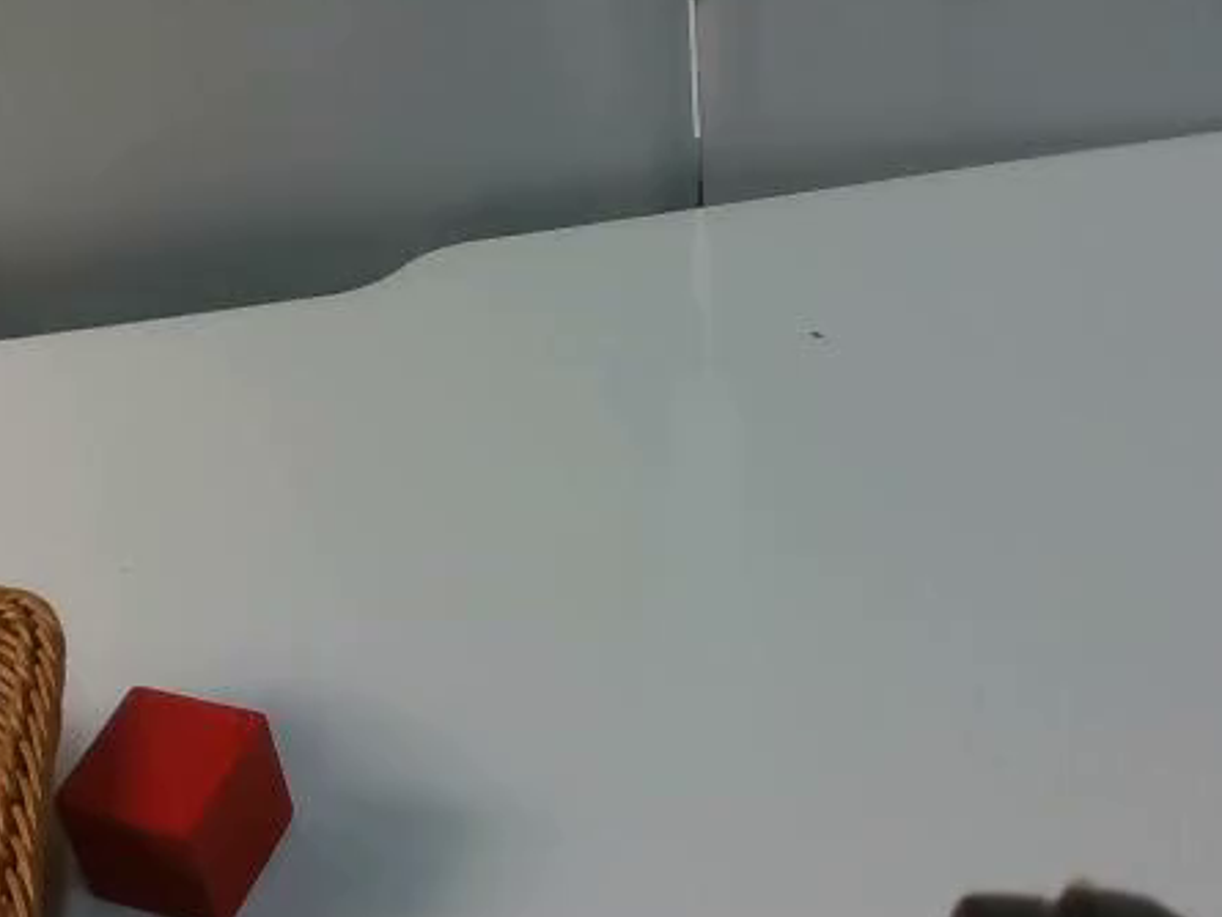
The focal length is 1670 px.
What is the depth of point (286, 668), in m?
0.597
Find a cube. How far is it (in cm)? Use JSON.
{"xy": [171, 803], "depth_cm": 49.1}
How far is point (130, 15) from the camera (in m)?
0.759
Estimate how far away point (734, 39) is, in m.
0.766
